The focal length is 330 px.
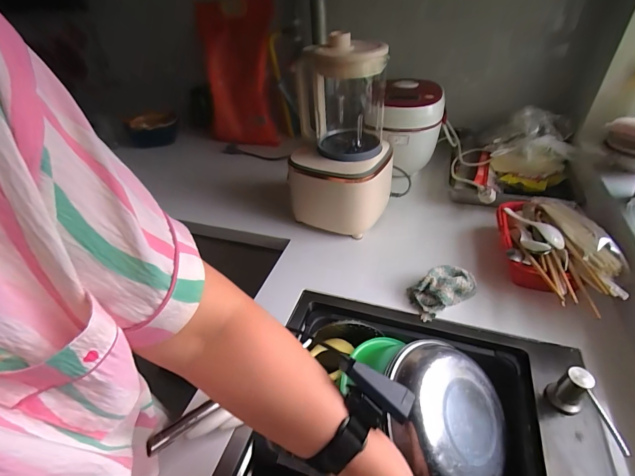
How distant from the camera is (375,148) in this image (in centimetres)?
67.7

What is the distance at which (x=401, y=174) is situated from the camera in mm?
932

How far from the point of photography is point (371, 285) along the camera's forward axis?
75.7cm

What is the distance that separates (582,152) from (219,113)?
1166 mm

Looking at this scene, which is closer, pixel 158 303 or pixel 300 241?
pixel 158 303

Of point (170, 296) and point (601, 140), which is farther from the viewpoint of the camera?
point (601, 140)

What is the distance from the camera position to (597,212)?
704 millimetres

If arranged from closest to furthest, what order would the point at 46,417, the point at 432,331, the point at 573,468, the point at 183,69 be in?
1. the point at 46,417
2. the point at 573,468
3. the point at 432,331
4. the point at 183,69

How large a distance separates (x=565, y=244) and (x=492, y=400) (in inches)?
12.04

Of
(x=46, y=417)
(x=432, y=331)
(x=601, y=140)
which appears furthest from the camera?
(x=601, y=140)

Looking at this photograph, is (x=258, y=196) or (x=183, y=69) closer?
(x=258, y=196)

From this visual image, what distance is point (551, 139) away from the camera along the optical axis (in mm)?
790

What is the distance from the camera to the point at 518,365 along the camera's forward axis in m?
0.52

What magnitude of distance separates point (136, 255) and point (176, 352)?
107mm

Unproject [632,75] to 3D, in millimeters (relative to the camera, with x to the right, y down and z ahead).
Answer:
(676, -349, 718)

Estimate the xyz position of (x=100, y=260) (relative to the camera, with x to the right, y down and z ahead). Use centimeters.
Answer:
(-13.6, 1.4, 20.9)

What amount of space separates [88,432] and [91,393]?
0.149 ft

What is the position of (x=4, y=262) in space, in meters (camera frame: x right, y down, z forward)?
(-0.164, 0.013, 0.176)

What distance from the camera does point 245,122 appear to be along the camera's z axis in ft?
4.08

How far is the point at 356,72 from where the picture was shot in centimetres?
56.0

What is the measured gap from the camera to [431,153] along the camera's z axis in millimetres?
883

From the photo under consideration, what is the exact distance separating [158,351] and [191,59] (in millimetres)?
1340

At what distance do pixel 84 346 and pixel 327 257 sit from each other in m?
0.59
